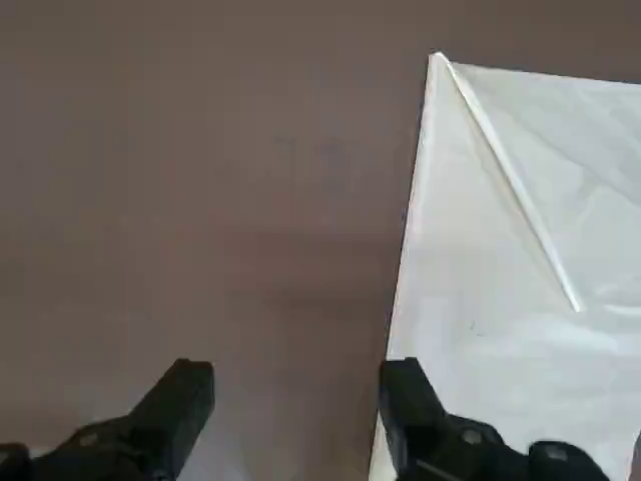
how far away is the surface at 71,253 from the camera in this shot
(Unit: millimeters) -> 609 millimeters
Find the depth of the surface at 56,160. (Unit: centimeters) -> 58.5 centimeters
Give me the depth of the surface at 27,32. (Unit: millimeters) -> 560 millimeters
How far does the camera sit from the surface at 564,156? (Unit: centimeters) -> 57.0 centimeters
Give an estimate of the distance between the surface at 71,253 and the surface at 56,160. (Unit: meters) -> 0.143 meters
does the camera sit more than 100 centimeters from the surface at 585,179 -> No
